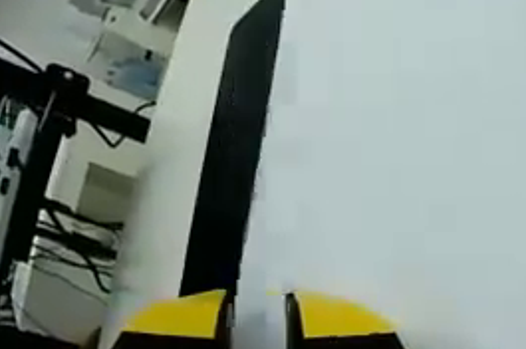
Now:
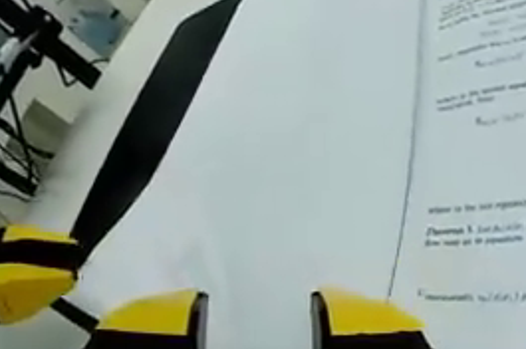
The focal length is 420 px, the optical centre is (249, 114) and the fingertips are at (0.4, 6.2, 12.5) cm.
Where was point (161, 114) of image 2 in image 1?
[242, 130]
